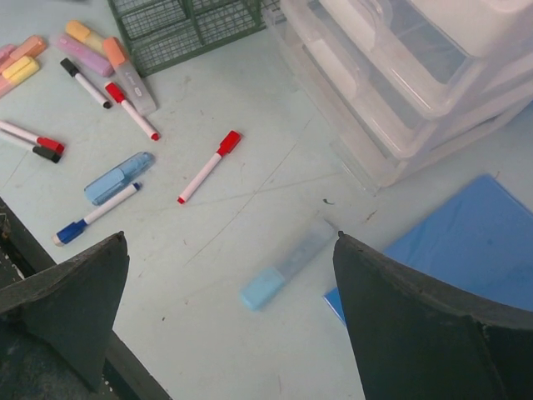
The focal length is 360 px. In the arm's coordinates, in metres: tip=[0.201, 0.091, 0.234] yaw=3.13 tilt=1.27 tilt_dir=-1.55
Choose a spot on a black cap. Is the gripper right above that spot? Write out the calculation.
Black cap: at (42, 152)
Where the gripper would land: (254, 300)
Offset right in the image ≈ -0.250 m
Offset up in the image ≈ 0.174 m
Image right, in the arm's axes = (cos(yaw), sin(yaw)) = (cos(3.13), sin(3.13)) = (-1.000, 0.012)
Image up, in the arm's axes = (-sin(yaw), cos(yaw)) = (-0.012, -1.000)
Move = offset right · image right + offset up · image up = -0.250 · (-1.000, 0.012) + 0.174 · (-0.012, -1.000) = (0.248, -0.177) m
Goal = tip + move = (0.201, 0.091) + (0.248, -0.177) = (0.449, -0.086) m
Distance to move = √(0.248² + (-0.177)²) = 0.305 m
Lined up (within 0.02 m)? 0.305 ≥ 0.02, so no
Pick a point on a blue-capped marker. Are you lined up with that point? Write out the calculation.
Blue-capped marker: at (75, 229)
Where the gripper would land: (254, 300)
Offset right in the image ≈ -0.196 m
Offset up in the image ≈ 0.077 m
Image right, in the arm's axes = (cos(yaw), sin(yaw)) = (cos(3.13), sin(3.13)) = (-1.000, 0.012)
Image up, in the arm's axes = (-sin(yaw), cos(yaw)) = (-0.012, -1.000)
Move = offset right · image right + offset up · image up = -0.196 · (-1.000, 0.012) + 0.077 · (-0.012, -1.000) = (0.195, -0.079) m
Goal = tip + move = (0.201, 0.091) + (0.195, -0.079) = (0.396, 0.012) m
Distance to move = √(0.195² + (-0.079)²) = 0.210 m
Lined up (within 0.02 m)? 0.210 ≥ 0.02, so no
